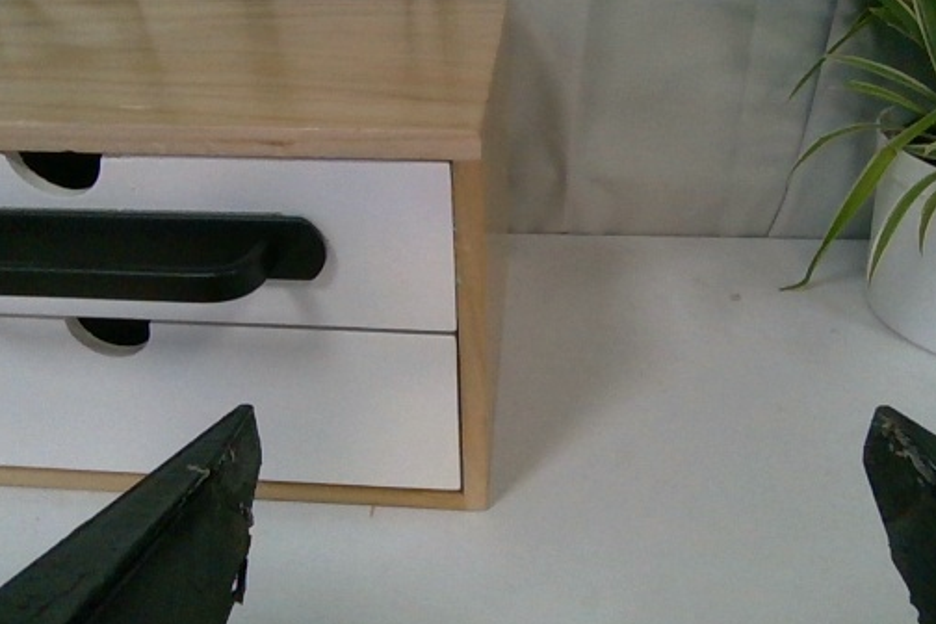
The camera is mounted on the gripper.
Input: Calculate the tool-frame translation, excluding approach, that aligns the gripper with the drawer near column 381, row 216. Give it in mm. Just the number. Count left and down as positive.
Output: [50, 63]
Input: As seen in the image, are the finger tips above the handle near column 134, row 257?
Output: no
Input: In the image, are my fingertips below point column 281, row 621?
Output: no
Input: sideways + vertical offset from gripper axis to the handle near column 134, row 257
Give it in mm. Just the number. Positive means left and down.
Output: [151, 79]
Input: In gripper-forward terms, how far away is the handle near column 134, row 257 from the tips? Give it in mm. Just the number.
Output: 181
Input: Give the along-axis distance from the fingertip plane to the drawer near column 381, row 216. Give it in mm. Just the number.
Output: 186
